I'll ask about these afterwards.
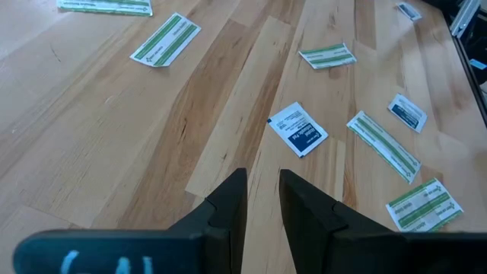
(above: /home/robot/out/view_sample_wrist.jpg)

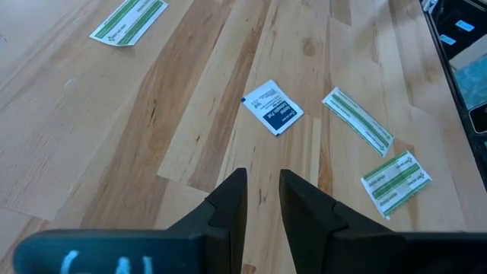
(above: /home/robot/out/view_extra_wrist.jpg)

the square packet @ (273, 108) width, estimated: 5.1 cm
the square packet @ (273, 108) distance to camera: 24.7 cm
